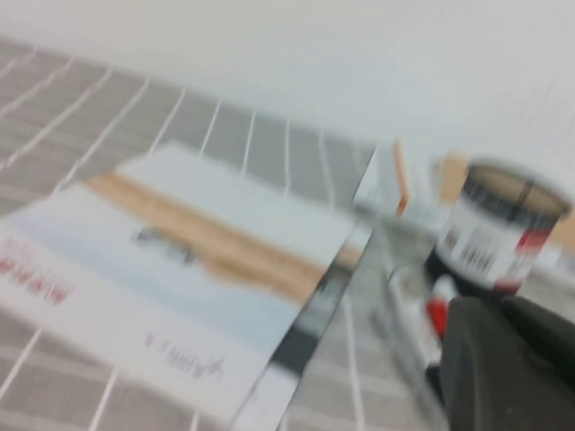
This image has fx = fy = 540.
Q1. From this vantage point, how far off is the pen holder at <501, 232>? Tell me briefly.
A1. From the viewpoint of this photo, the pen holder at <501, 232> is 445mm away.

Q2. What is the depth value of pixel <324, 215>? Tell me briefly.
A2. Pixel <324, 215> is at a depth of 542mm.

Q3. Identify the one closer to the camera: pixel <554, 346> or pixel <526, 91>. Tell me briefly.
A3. Of pixel <554, 346> and pixel <526, 91>, nearest the camera position is pixel <554, 346>.

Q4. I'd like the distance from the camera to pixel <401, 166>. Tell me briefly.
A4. From where the picture was taken, pixel <401, 166> is about 693mm away.

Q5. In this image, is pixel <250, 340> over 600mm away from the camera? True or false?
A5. false

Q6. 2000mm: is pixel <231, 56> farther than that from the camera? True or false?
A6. false

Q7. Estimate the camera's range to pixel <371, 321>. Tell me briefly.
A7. Pixel <371, 321> appears at a camera distance of 409mm.

